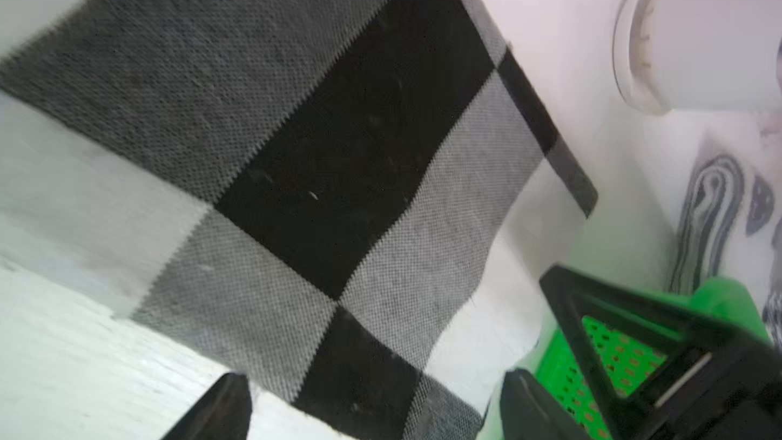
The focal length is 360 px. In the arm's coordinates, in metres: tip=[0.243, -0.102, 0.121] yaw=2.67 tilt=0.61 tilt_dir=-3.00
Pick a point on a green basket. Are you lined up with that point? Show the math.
Green basket: at (555, 374)
Where the gripper would land, going straight down: (285, 272)
Offset right in the picture ≈ 0.227 m
Offset up in the picture ≈ -0.131 m
Picture right, in the arm's axes = (cos(yaw), sin(yaw)) = (cos(2.67), sin(2.67)) = (-0.891, 0.454)
Picture up, in the arm's axes = (-sin(yaw), cos(yaw)) = (-0.454, -0.891)
Move = offset right * picture right + offset up * picture up = 0.227 * (-0.891, 0.454) + (-0.131) * (-0.454, -0.891) = (-0.143, 0.220) m
New position = tip + move = (0.243, -0.102) + (-0.143, 0.220) = (0.100, 0.118) m
Length of the move = sqrt((-0.143)^2 + 0.220^2) = 0.262 m
Lined up (within 0.02 m)? 0.262 >= 0.02, so no
